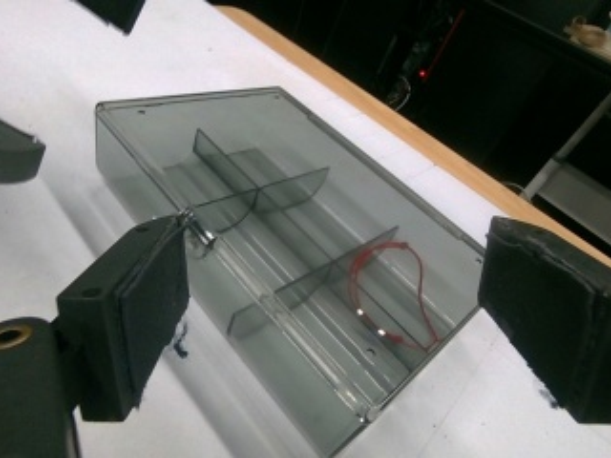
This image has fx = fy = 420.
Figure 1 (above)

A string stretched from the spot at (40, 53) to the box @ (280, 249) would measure 0.24 metres.
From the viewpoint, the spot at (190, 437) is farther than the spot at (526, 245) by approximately 0.06 metres.
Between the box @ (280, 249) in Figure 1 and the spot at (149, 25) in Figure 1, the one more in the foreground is the box @ (280, 249) in Figure 1.
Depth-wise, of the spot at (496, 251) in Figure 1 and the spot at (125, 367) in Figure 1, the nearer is the spot at (125, 367) in Figure 1.
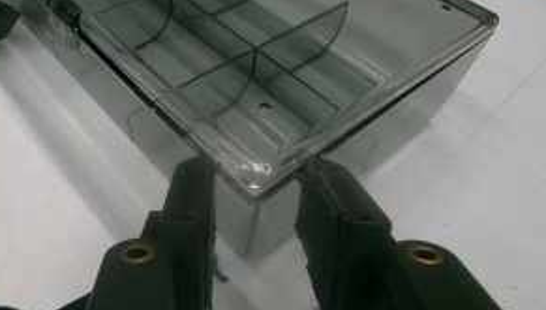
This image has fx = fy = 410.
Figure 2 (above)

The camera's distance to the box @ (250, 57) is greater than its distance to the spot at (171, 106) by 0.06 metres.
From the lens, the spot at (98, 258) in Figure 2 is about 0.13 metres away.
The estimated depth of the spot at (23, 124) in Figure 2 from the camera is 0.16 metres.
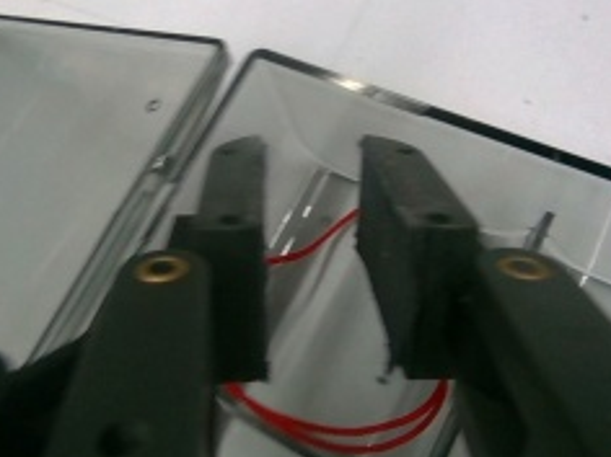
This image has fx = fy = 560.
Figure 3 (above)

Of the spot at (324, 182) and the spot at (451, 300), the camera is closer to the spot at (451, 300).
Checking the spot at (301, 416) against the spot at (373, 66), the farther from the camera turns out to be the spot at (373, 66).
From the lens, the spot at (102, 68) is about 0.17 metres away.
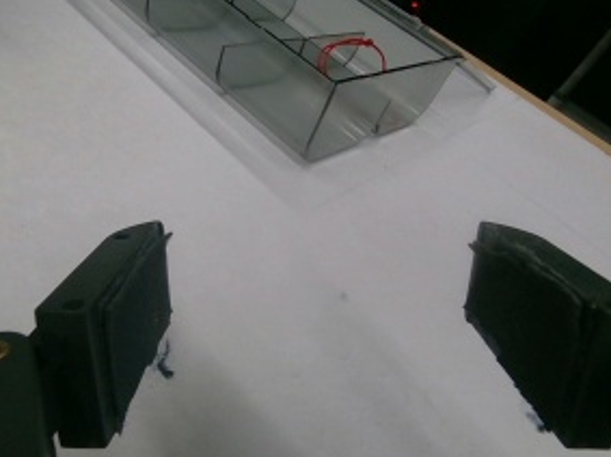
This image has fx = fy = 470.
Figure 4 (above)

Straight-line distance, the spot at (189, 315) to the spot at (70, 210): 0.05 metres.
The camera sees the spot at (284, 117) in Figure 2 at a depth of 0.18 metres.
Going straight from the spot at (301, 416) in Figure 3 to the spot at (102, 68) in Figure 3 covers 0.12 metres.
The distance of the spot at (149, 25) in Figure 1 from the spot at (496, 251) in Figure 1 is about 0.41 metres.
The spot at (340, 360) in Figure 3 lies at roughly 0.13 metres from the camera.
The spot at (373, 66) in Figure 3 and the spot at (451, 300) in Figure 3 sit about 0.09 metres from each other.
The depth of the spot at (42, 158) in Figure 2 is 0.15 metres.
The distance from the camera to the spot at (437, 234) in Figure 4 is 0.22 metres.
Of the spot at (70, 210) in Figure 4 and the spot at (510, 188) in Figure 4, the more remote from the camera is the spot at (510, 188) in Figure 4.
